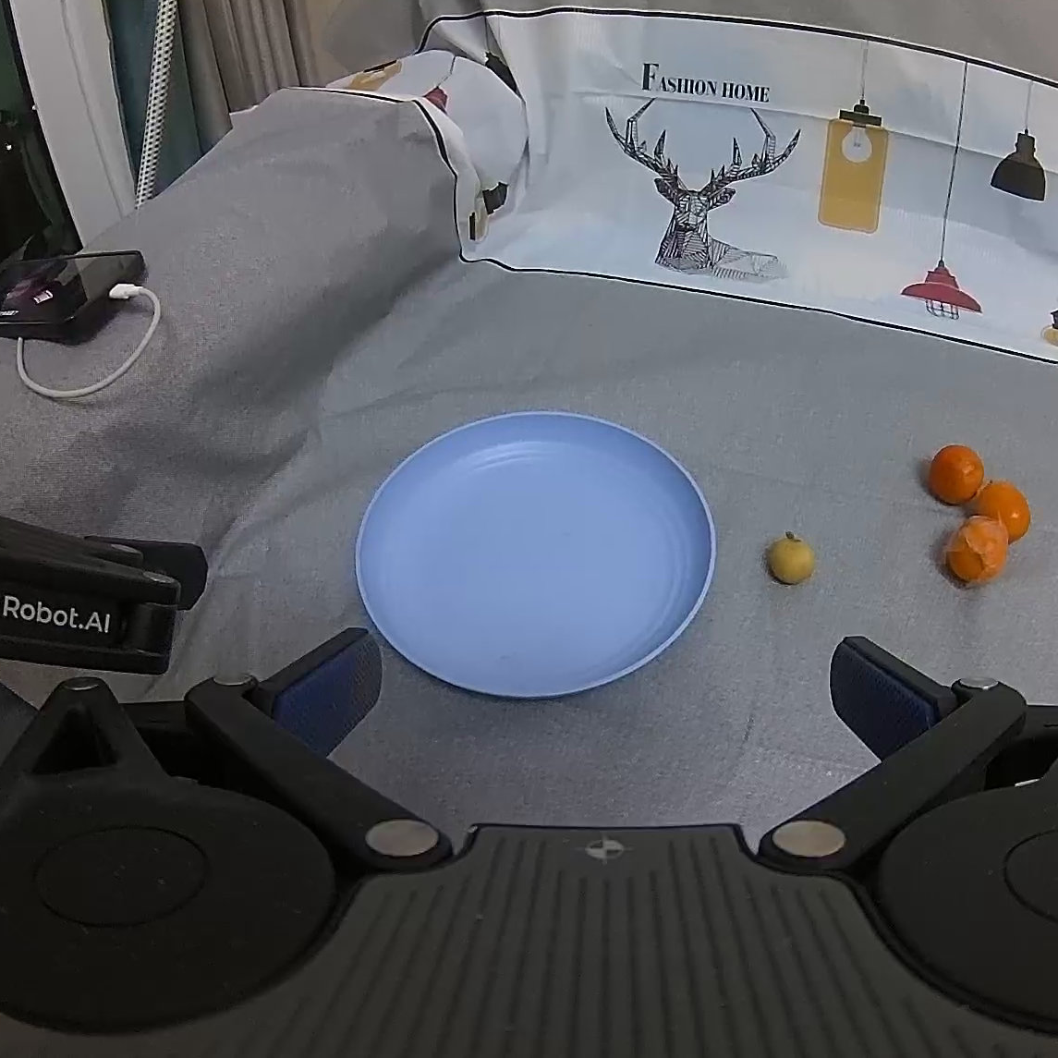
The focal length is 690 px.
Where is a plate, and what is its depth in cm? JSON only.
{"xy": [431, 597], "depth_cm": 36.9}
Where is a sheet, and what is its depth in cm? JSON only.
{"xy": [800, 412], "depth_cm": 48.2}
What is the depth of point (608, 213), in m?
0.669
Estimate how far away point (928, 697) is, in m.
0.093
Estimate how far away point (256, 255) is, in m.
0.386
